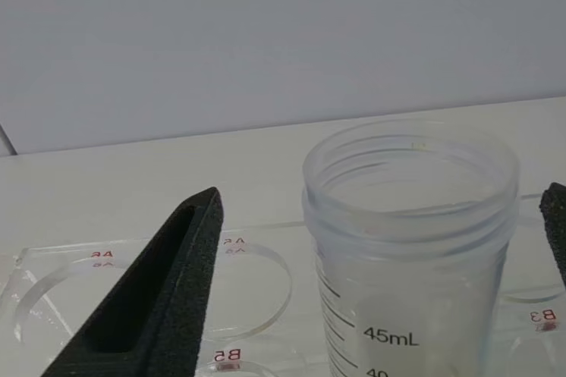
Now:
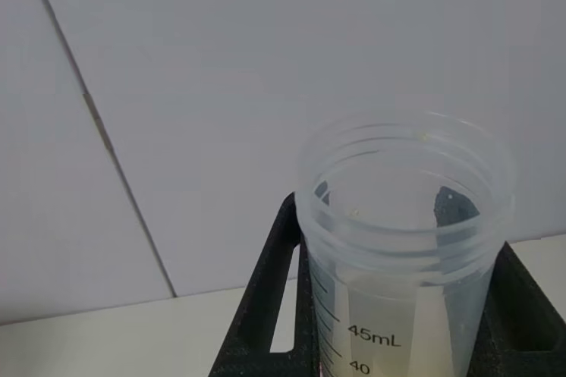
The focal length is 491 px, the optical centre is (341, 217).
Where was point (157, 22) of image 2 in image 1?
out of view
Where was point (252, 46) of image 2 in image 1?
out of view
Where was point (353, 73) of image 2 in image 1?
out of view
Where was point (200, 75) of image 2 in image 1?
out of view
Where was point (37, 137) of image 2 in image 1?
out of view
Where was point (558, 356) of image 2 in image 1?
on the gripper
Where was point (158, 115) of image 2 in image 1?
out of view
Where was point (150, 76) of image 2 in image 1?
out of view
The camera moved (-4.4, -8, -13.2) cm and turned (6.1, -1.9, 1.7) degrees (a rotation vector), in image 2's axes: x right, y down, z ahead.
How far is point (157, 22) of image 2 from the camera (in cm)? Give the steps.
In image 1: out of view, so can't triangulate
Depth ~ 30.7 cm
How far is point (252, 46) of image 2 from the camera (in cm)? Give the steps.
In image 1: out of view, so can't triangulate
Depth ~ 32.2 cm
